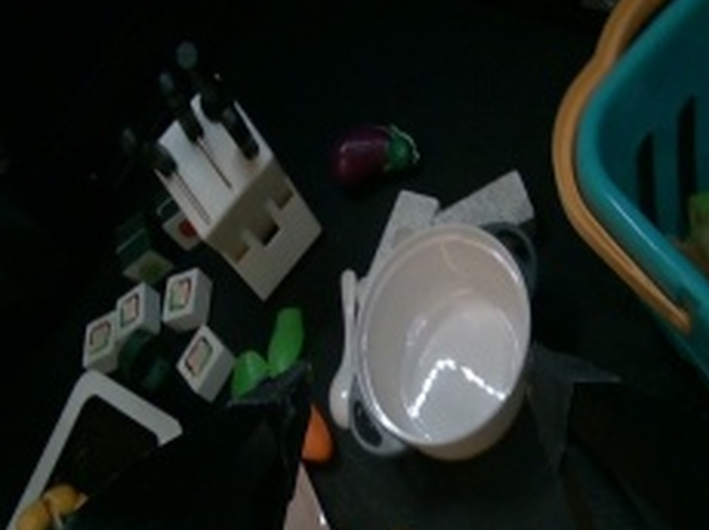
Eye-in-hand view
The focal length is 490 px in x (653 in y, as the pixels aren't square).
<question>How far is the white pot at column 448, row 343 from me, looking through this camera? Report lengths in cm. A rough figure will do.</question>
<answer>36 cm</answer>
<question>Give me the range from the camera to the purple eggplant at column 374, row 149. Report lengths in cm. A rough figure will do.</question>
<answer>43 cm</answer>
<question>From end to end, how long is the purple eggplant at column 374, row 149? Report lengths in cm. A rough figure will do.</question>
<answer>7 cm</answer>
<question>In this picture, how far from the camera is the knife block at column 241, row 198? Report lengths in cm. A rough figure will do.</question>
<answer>36 cm</answer>
